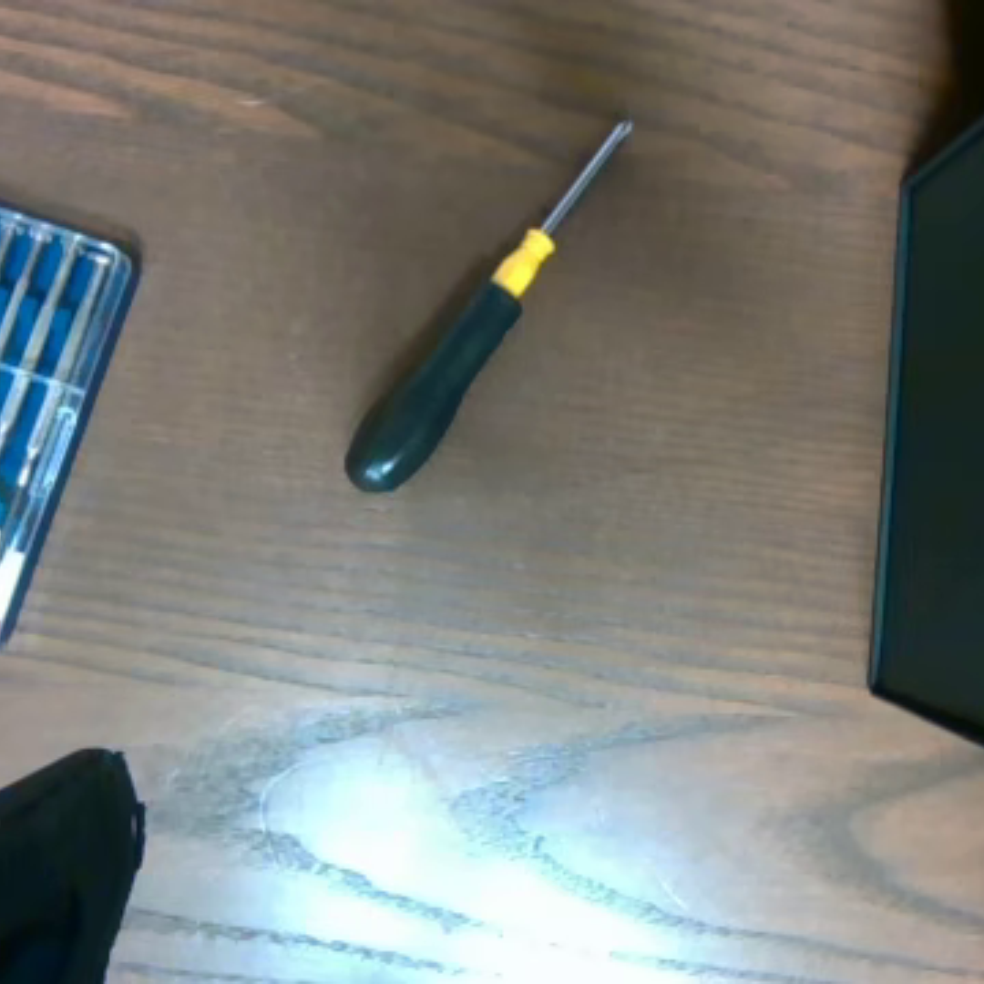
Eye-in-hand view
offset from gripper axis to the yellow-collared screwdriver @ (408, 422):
5.1cm to the left, then 2.9cm down
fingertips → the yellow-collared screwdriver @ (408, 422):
19.4cm
